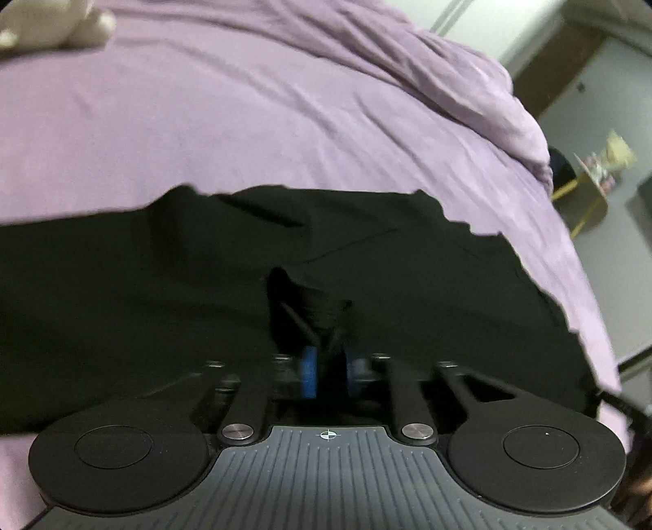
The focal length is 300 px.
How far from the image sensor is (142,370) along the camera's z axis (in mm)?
101

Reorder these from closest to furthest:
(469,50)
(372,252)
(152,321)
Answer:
1. (152,321)
2. (372,252)
3. (469,50)

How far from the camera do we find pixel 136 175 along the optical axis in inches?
6.57

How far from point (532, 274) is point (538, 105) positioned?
3.426 metres

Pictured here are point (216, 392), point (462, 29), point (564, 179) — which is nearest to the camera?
point (216, 392)

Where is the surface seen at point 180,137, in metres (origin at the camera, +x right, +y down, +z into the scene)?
(-0.117, -0.106, 0.204)

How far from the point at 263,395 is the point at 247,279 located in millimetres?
91

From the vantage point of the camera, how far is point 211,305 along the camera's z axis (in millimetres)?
141

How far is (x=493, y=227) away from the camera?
364mm

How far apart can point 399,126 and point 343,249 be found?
0.964 feet

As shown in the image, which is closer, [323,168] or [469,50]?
[323,168]

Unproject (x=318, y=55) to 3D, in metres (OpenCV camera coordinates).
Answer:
(-0.018, -0.407, 0.470)

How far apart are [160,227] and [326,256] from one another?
0.103 m

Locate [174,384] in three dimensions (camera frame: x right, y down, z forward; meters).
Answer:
(-0.045, 0.033, 0.077)

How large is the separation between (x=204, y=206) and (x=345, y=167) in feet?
0.506

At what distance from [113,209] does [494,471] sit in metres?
0.206

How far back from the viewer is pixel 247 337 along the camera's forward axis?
14.1cm

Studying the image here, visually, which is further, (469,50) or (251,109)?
(469,50)

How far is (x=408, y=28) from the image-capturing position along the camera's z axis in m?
0.547

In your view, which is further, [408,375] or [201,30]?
[201,30]

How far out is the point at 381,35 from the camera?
19.37 inches

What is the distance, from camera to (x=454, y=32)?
1.381 m

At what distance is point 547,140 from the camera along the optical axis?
2234 mm
